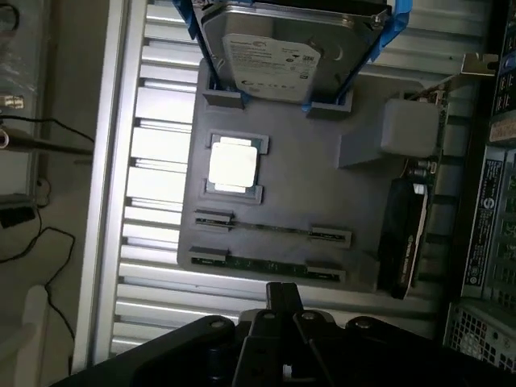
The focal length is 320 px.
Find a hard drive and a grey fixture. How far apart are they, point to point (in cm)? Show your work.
Hard drive: pixel (281, 48), depth ≈ 19.1 cm
Grey fixture: pixel (323, 189), depth ≈ 30.3 cm
Offset across the image ≈ 9.5 cm
Depth offset = 30.3 − 19.1 = 11.2 cm
Total distance = √(offset across the image² + depth offset²) = √(9.5² + 11.2²) = 14.7 cm
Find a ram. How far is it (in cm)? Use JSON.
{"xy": [262, 267], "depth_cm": 30.6}
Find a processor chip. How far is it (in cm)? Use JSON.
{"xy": [234, 166], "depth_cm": 29.0}
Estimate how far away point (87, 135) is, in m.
1.13
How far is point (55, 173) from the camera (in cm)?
115.5
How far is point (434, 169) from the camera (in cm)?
22.4
